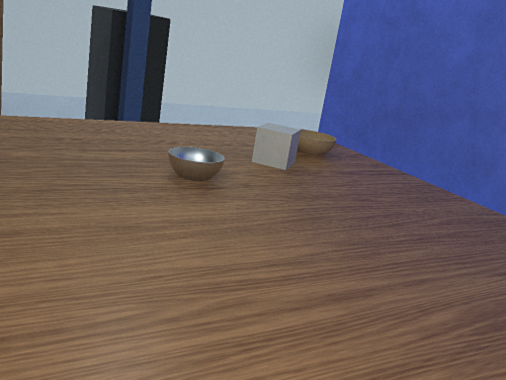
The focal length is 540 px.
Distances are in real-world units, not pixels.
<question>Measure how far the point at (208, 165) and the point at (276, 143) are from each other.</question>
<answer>Around 7.5 inches</answer>
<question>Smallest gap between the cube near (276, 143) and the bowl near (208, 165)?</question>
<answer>Around 4.8 inches</answer>
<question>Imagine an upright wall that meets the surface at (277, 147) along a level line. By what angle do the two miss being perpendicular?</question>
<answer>Around 90 deg</answer>
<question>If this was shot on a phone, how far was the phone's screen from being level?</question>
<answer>Around 73 deg</answer>
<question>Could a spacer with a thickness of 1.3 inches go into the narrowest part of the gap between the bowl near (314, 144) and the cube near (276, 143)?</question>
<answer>Yes</answer>
